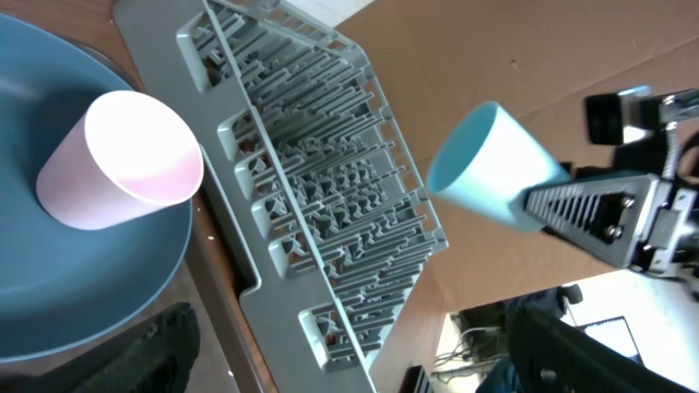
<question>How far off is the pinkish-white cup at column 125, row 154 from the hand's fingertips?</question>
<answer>8.7 in</answer>
